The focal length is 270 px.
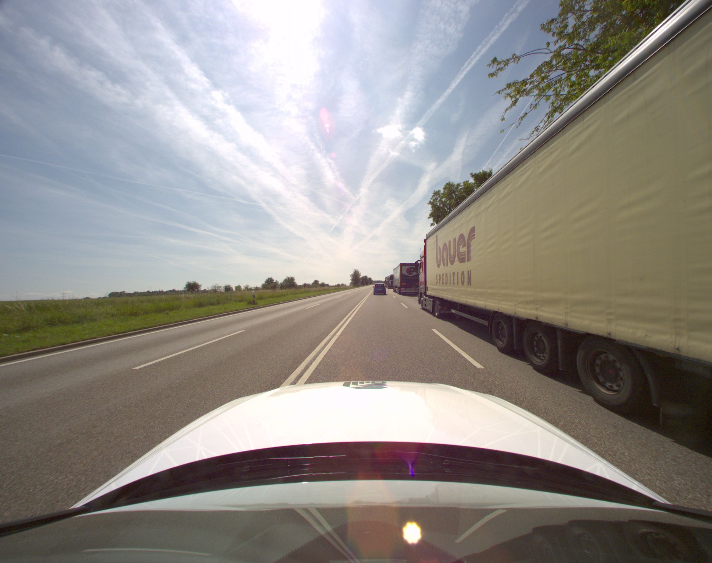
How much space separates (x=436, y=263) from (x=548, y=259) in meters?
7.33

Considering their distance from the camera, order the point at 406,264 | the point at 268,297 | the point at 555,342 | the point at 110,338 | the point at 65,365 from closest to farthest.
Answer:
the point at 555,342 → the point at 65,365 → the point at 110,338 → the point at 268,297 → the point at 406,264

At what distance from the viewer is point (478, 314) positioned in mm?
9088

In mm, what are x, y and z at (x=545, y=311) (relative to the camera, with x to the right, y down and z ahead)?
(2927, 500, 4215)

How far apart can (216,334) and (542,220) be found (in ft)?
29.4

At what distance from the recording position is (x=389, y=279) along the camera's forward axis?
7391cm

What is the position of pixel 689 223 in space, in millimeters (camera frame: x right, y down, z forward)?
(2835, -477, 2296)

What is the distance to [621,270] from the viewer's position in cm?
294

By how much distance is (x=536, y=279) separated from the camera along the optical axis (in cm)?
447

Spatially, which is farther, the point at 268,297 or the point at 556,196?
the point at 268,297

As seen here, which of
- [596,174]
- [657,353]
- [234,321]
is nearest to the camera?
[657,353]

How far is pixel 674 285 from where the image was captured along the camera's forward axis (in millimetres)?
2428

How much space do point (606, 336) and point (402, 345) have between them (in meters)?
4.00

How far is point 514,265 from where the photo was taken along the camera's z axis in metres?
5.14

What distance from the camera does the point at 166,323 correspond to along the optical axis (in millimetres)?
10229

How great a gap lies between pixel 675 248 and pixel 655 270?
0.84 feet

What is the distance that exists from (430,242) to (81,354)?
1231 centimetres

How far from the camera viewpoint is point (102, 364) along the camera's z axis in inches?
211

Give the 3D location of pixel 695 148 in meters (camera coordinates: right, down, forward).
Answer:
(2.82, -1.09, 2.24)

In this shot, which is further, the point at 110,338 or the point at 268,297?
the point at 268,297

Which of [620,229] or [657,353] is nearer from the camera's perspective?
[657,353]

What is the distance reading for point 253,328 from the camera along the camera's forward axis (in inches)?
376

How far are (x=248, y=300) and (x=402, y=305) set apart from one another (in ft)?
34.3
